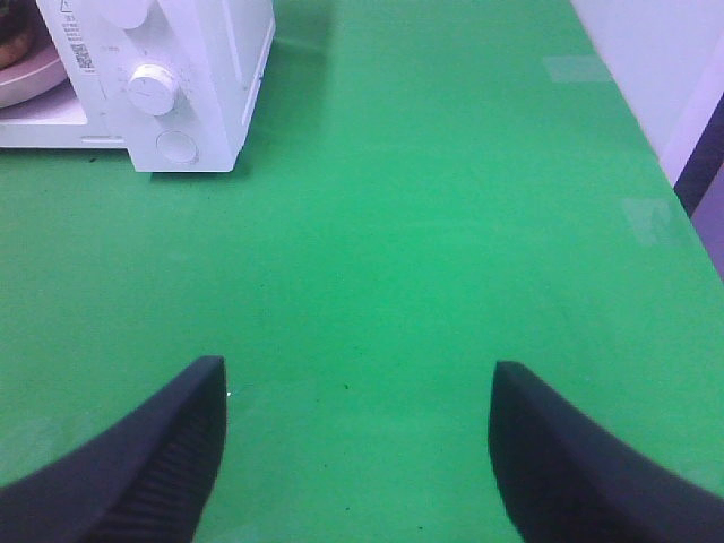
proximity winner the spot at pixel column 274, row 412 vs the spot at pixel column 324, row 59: The spot at pixel column 274, row 412
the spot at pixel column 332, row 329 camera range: 420 millimetres
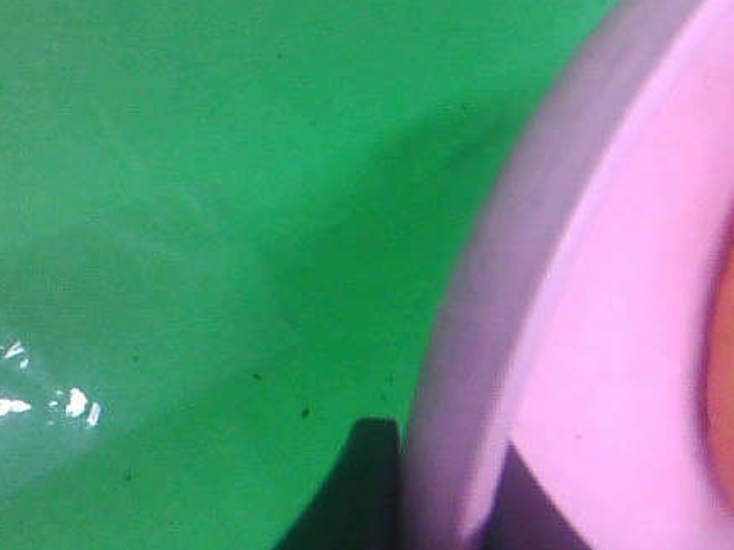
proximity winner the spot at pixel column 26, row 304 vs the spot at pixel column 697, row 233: The spot at pixel column 697, row 233
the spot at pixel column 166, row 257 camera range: 239 millimetres
